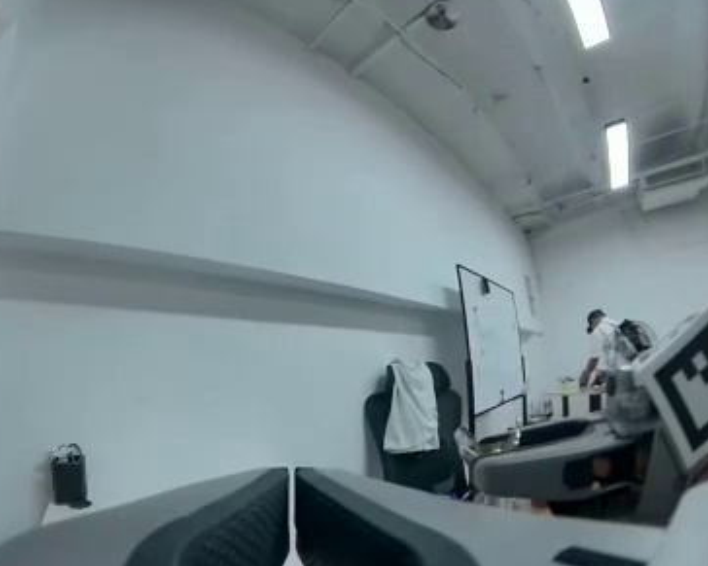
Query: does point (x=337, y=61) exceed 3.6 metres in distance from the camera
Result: Nope
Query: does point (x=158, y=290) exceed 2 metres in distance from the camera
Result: Nope
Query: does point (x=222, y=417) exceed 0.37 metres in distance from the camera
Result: Yep
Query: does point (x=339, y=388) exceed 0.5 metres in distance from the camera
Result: Yep
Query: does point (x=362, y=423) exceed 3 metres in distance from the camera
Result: Nope
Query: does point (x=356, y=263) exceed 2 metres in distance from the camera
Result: Nope
